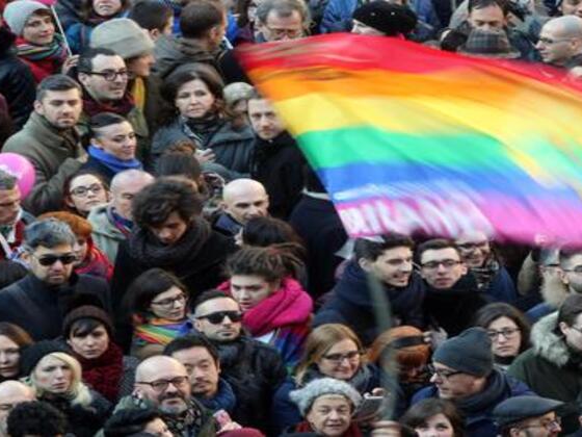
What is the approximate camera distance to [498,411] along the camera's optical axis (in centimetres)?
1753

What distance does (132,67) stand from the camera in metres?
22.2

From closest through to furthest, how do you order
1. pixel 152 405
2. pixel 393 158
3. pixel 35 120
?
1. pixel 393 158
2. pixel 152 405
3. pixel 35 120

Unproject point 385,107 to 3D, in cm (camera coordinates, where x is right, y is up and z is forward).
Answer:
(43, 50, 1389)

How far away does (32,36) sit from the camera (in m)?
23.0

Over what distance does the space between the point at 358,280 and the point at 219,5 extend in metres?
5.20

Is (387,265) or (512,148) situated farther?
(387,265)

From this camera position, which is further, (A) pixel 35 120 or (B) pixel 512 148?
(A) pixel 35 120

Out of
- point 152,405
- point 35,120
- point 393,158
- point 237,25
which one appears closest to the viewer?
point 393,158

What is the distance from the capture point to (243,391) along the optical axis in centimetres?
1799

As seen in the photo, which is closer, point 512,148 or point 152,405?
point 512,148

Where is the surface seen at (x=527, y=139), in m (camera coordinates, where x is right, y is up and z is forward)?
(1.07, 0.35, 13.86)

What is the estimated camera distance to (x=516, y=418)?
688 inches

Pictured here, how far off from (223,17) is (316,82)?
9.42 m

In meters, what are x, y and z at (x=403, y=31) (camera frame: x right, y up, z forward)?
(0.83, 1.37, 22.59)

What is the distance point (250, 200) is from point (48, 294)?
195 centimetres

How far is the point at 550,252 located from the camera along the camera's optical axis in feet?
64.7

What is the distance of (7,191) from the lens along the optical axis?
19350mm

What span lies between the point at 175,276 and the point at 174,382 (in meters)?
1.81

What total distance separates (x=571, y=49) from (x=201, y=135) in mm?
3298

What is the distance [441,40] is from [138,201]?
17.2ft

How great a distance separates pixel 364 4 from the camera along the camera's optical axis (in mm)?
23698

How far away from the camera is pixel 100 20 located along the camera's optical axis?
23847 millimetres
